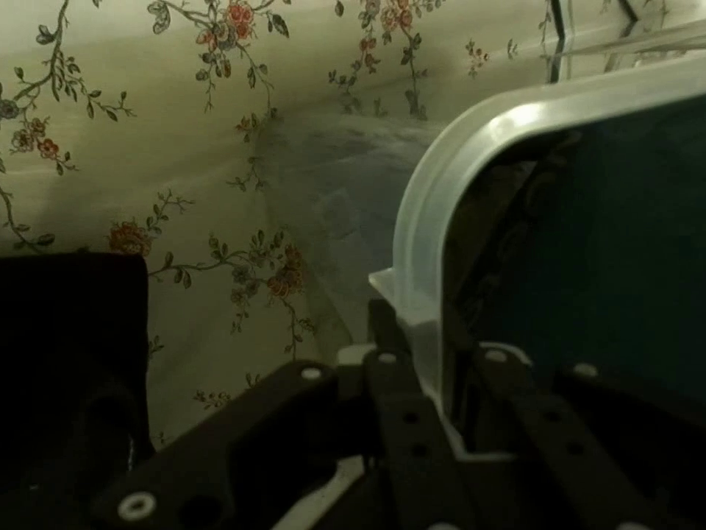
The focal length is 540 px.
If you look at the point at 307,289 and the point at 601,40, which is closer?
the point at 307,289

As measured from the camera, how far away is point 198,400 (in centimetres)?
37.6

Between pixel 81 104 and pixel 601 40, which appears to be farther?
pixel 601 40

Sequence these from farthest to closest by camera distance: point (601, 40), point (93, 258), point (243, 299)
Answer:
point (601, 40)
point (243, 299)
point (93, 258)

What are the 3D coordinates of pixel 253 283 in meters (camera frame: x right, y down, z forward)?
(-0.070, 0.013, 0.372)

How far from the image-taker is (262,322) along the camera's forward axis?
1.265ft

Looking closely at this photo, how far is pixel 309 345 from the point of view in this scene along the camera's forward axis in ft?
1.359

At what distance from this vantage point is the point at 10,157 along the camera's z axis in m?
0.273

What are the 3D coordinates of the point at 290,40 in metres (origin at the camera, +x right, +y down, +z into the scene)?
(-0.039, -0.140, 0.334)

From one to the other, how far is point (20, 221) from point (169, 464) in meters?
0.256

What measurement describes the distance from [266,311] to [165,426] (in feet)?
0.349

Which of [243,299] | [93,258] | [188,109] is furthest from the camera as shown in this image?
[243,299]

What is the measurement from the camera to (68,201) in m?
0.295

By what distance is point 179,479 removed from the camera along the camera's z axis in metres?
0.084

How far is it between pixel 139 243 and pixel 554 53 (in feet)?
1.177

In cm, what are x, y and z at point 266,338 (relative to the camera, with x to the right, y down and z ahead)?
(-6.4, 5.4, 39.1)

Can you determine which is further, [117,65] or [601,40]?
[601,40]

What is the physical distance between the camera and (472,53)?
0.409m

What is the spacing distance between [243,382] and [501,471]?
0.321 metres

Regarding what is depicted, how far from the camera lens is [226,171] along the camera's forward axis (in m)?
0.338

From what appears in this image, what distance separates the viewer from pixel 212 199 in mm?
339

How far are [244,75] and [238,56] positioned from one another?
11 millimetres

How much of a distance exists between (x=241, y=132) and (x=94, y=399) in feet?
0.652
